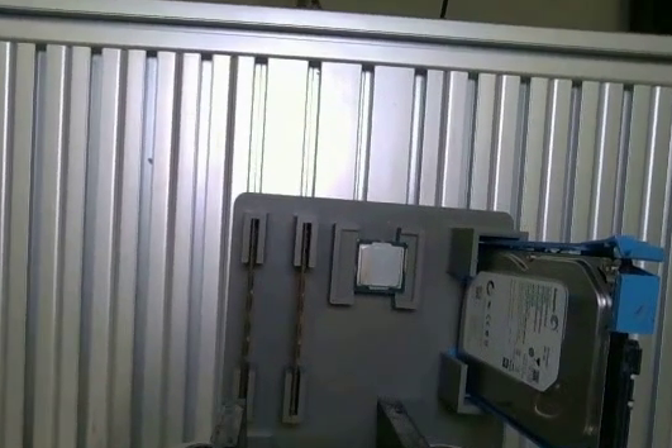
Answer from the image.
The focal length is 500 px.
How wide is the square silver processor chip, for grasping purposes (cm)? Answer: 3.3 cm
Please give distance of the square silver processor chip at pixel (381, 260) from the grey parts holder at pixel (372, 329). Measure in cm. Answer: 5.3 cm
